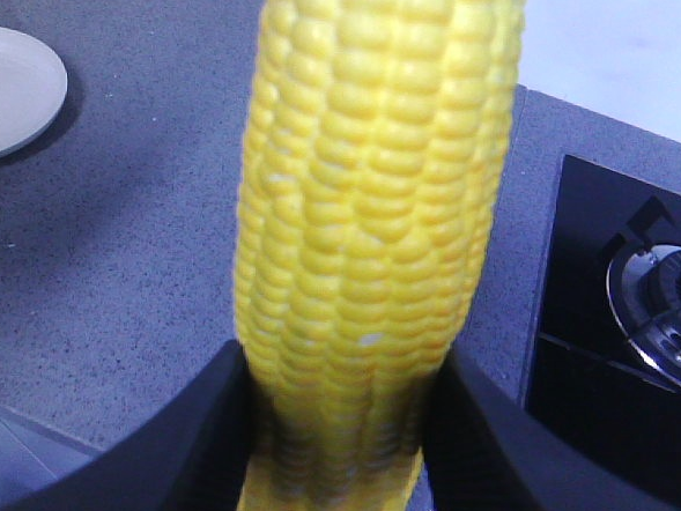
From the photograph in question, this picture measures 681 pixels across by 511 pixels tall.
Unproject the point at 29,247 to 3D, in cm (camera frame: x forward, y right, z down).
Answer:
(45.7, -24.7, -0.6)

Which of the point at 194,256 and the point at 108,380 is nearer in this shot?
the point at 108,380

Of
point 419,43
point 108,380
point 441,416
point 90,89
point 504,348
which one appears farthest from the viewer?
point 90,89

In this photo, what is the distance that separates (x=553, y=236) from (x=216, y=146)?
13.24 inches

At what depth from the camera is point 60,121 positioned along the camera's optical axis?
0.54 m

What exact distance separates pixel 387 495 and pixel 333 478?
0.02 metres

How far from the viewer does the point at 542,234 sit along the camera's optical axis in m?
0.55

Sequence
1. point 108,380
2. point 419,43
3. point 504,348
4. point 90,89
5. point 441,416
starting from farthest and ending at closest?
point 90,89 > point 504,348 > point 108,380 > point 441,416 > point 419,43

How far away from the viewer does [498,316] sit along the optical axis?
1.616ft

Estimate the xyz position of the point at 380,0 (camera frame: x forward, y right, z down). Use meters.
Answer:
(0.071, 0.005, -0.032)

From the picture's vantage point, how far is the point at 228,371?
102 mm

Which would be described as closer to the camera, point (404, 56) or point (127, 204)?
point (404, 56)

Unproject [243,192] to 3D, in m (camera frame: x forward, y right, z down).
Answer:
(0.095, -0.016, -0.011)

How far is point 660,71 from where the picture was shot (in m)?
0.61

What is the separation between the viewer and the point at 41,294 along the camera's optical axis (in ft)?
1.43

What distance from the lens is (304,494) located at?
4.44 inches

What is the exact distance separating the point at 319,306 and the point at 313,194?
19 millimetres

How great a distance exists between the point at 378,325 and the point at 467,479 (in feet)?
0.10

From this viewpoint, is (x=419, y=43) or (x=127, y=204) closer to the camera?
(x=419, y=43)

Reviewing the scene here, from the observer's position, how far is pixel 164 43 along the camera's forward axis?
61.9cm

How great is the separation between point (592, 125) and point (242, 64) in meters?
0.41

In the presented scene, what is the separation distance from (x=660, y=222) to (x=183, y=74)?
0.51 meters

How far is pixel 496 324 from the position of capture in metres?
0.49
